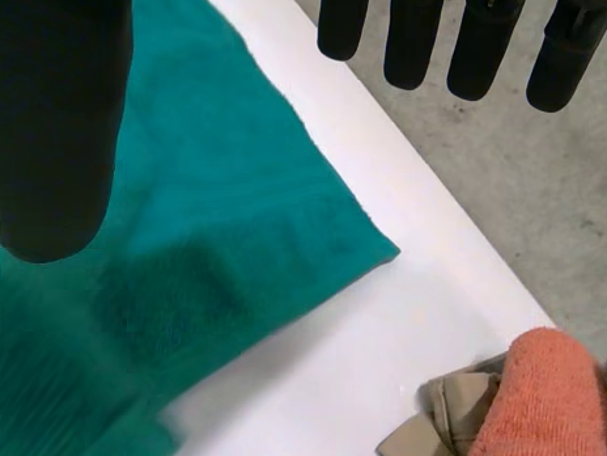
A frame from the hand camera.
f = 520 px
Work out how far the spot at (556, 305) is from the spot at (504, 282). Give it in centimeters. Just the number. 9.1
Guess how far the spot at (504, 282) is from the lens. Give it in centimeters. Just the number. 59.8
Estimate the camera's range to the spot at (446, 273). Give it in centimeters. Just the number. 50.0
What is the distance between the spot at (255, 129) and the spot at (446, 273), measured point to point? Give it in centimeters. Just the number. 23.3
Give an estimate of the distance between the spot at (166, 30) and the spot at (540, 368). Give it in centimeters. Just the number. 36.5
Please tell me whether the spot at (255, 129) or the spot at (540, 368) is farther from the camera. spot at (255, 129)
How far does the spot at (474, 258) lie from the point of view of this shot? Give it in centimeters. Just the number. 57.8
